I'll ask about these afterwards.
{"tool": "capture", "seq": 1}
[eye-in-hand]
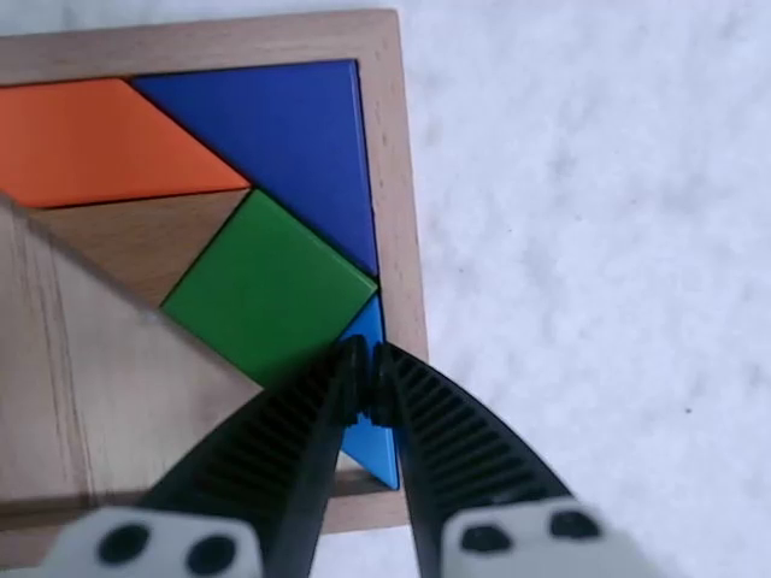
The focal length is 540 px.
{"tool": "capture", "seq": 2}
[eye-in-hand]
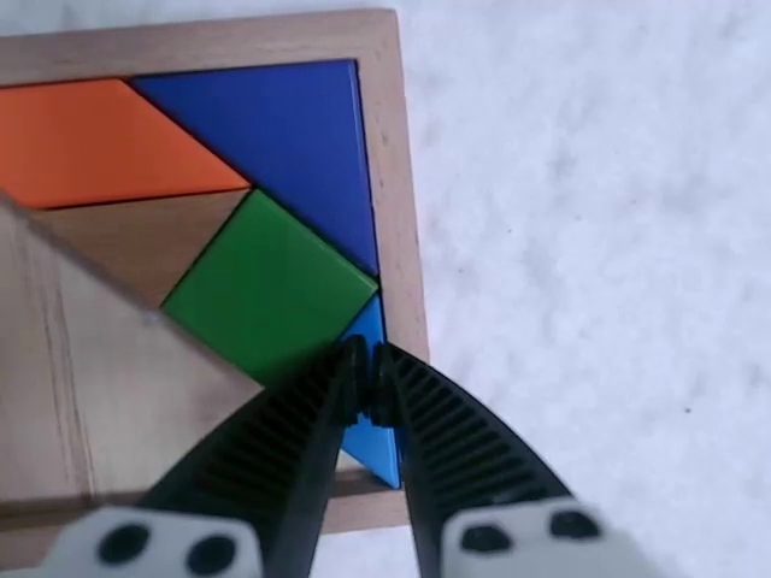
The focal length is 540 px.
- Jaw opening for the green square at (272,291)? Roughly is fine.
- The green square at (272,291): about 35 mm.
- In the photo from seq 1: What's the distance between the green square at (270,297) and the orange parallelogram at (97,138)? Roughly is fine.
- That's roughly 50 mm.
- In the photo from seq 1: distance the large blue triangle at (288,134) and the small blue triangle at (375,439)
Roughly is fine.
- ~76 mm
